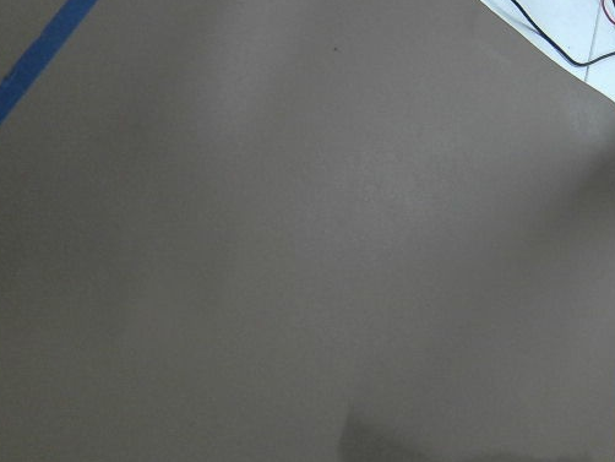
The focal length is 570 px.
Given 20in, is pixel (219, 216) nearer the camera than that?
yes

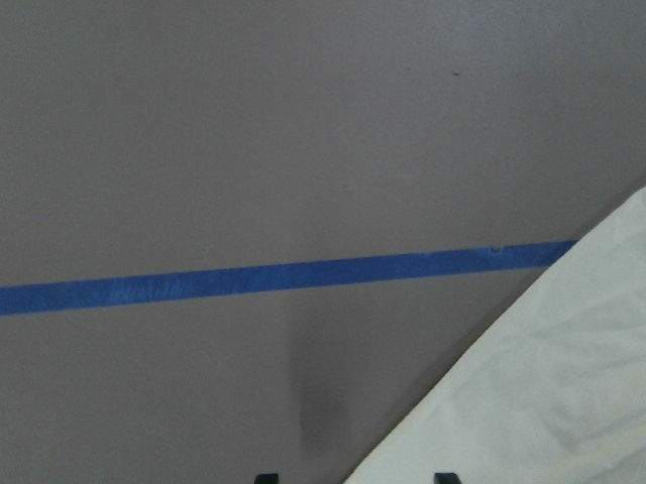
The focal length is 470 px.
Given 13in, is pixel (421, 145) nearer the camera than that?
yes

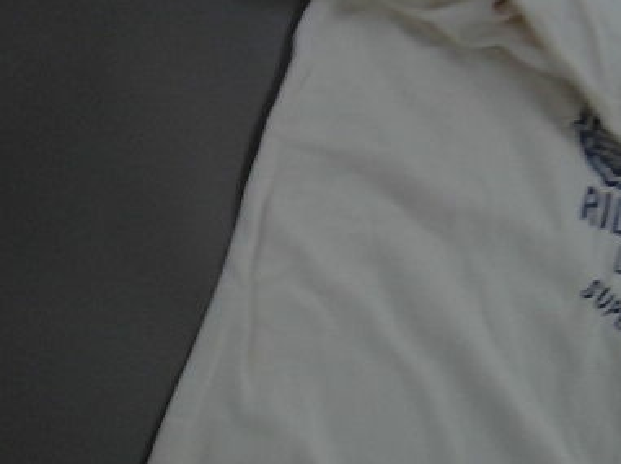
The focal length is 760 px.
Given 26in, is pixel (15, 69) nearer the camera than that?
yes

